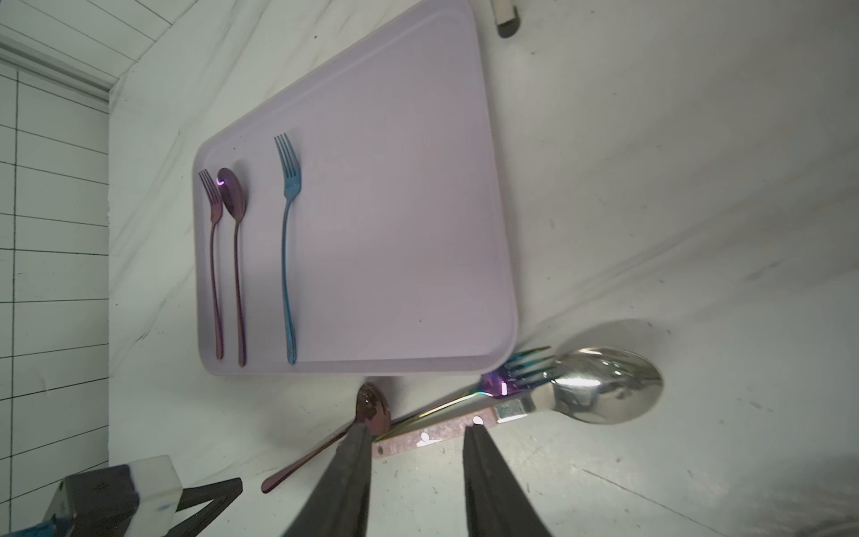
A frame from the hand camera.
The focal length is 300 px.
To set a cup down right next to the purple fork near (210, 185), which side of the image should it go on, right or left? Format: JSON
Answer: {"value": "left"}
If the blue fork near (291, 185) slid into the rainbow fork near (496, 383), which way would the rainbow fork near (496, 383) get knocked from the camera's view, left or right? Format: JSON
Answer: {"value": "right"}
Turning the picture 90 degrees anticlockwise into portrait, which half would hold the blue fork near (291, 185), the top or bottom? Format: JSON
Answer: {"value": "bottom"}
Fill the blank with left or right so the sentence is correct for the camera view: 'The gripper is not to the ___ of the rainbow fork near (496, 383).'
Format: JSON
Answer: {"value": "right"}
